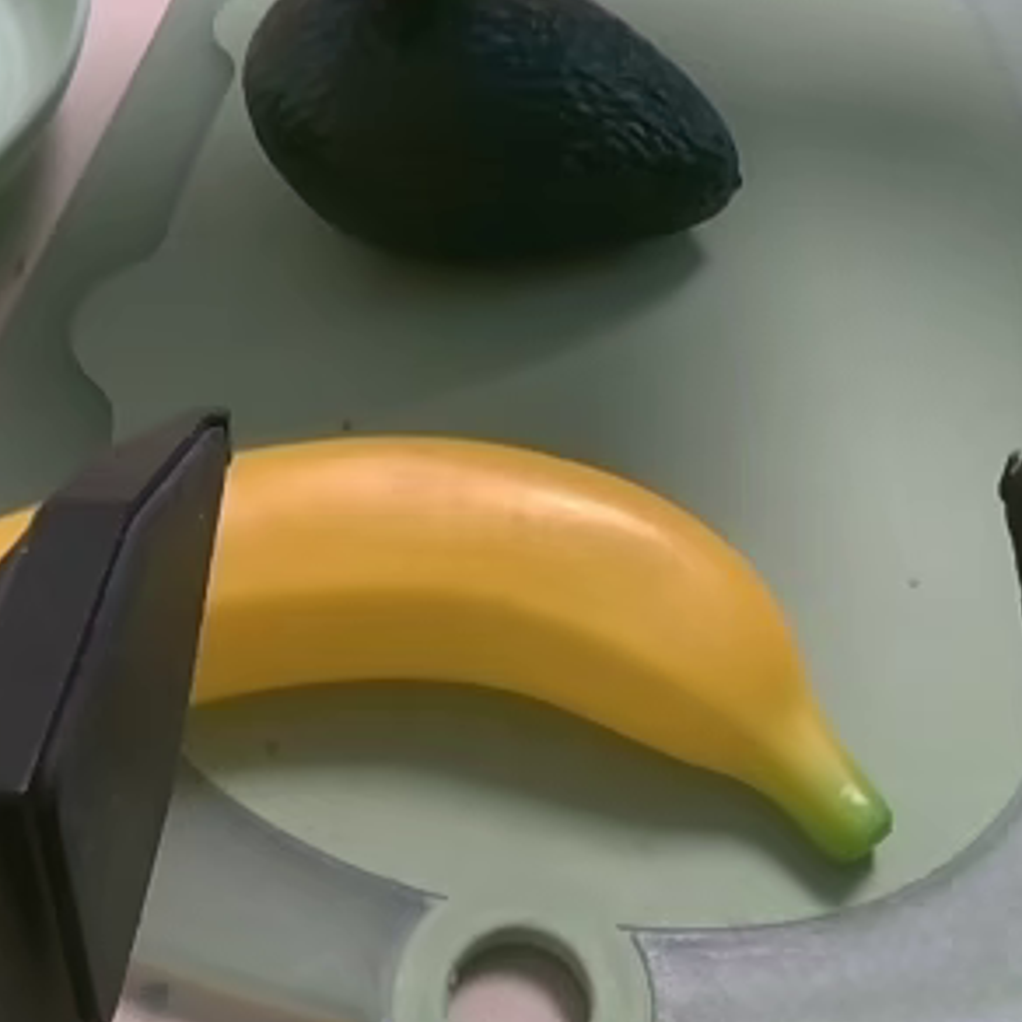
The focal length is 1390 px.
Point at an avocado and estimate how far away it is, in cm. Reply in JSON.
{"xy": [484, 124], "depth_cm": 23.7}
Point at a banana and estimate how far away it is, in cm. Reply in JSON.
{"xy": [530, 575], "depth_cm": 18.3}
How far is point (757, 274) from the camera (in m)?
0.268
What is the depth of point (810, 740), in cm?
18.3
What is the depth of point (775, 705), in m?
0.183
